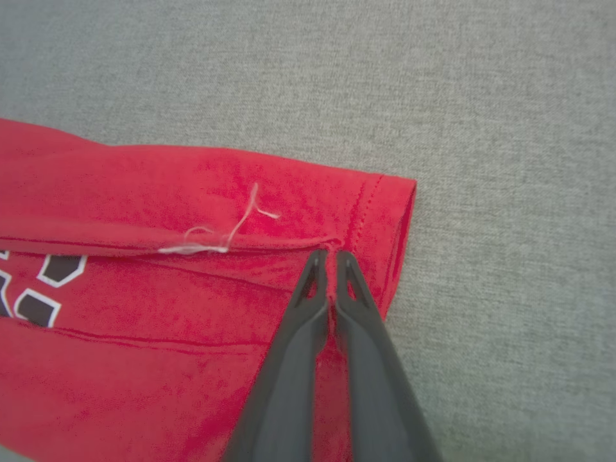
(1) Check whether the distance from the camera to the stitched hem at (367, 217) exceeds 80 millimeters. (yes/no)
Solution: Yes
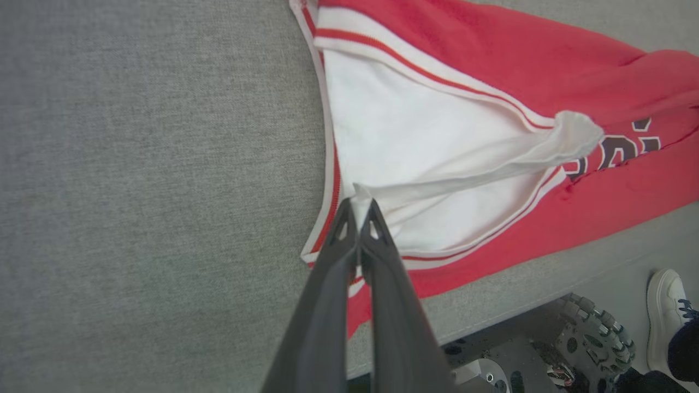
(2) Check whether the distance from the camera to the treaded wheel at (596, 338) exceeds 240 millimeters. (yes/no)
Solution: Yes
